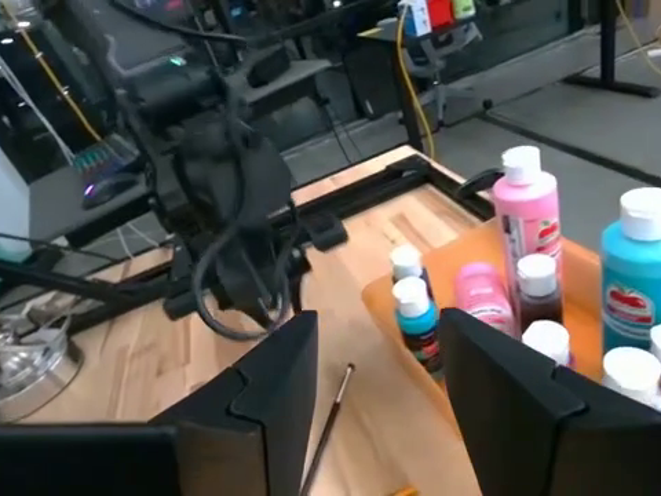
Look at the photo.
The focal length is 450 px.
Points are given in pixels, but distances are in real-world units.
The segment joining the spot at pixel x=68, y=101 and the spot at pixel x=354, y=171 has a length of 3.17m.
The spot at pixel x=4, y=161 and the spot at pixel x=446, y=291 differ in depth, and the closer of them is the spot at pixel x=446, y=291.
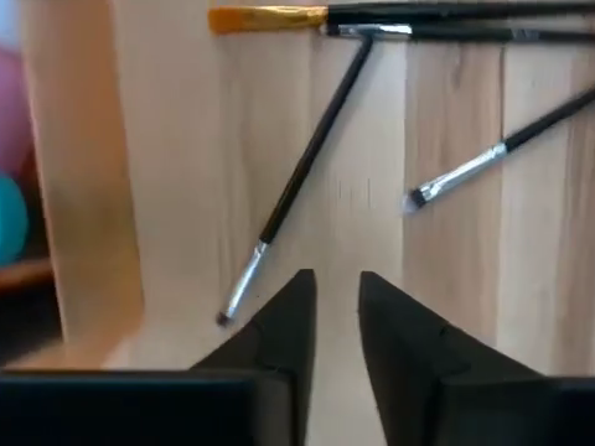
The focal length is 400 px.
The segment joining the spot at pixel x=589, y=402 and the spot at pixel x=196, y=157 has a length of 0.18m.
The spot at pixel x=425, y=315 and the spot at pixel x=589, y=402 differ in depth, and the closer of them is the spot at pixel x=589, y=402.
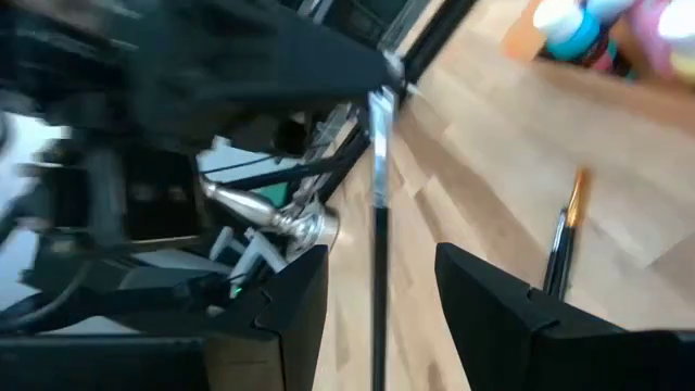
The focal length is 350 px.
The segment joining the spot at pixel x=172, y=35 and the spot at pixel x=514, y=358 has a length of 0.13m.
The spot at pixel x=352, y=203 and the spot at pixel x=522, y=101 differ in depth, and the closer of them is the spot at pixel x=522, y=101.
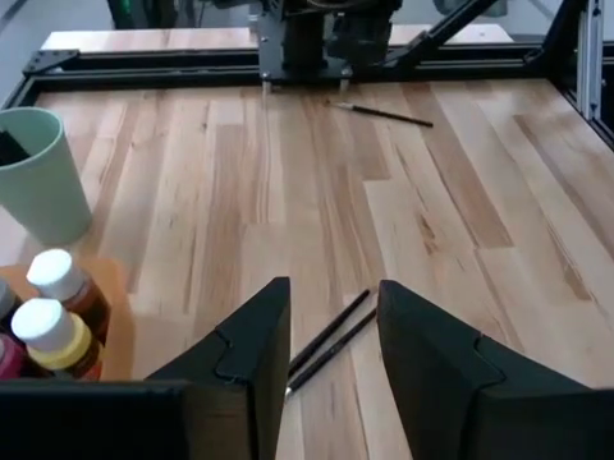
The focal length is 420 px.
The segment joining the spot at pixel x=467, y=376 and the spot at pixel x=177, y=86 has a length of 0.60m.
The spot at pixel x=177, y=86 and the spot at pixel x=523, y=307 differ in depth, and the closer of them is the spot at pixel x=523, y=307.
